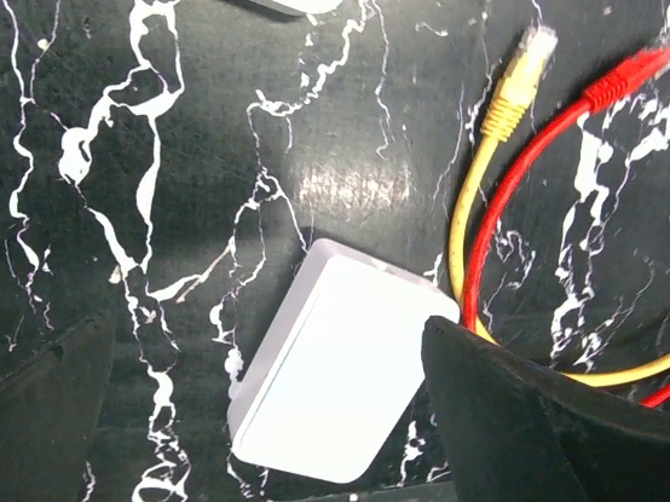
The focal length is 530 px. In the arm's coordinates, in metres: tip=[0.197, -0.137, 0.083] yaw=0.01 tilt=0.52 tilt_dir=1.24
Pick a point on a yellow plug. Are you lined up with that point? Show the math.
Yellow plug: pixel (519, 82)
Going straight down, the gripper lands at: (234, 241)
Gap right in the picture ≈ 0.111 m
Gap up in the picture ≈ 0.063 m
Picture right, in the arm's axes = (cos(yaw), sin(yaw)) = (cos(0.01), sin(0.01)) = (1.000, 0.010)
Picture up, in the arm's axes = (-sin(yaw), cos(yaw)) = (-0.010, 1.000)
Move = gap right · picture right + gap up · picture up = 0.111 · (1.000, 0.010) + 0.063 · (-0.010, 1.000) = (0.110, 0.064) m
New position = tip + move = (0.197, -0.137) + (0.110, 0.064) = (0.307, -0.073) m
Length of the move = √(0.110² + 0.064²) = 0.127 m
Lined up (within 0.02 m)? 0.127 ≥ 0.02, so no
